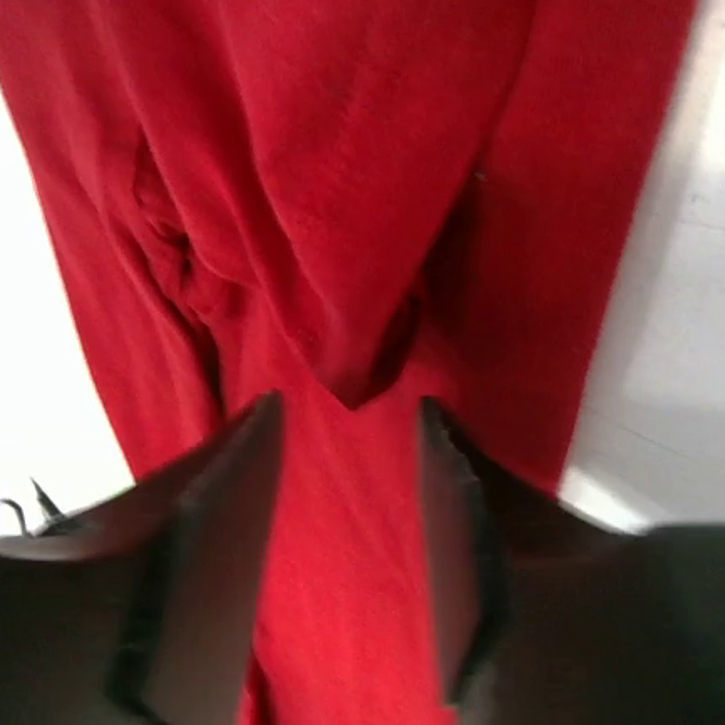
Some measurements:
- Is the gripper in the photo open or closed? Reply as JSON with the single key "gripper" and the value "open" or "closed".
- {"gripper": "open"}
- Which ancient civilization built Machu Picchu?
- The Inca
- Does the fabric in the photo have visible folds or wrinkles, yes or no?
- Yes, it does.
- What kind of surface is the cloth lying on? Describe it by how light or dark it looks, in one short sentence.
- The cloth is lying on a pale, whitish surface.
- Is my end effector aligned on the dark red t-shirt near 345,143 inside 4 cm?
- No.
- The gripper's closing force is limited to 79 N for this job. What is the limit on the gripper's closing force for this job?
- The closing force is limited to 79 N.
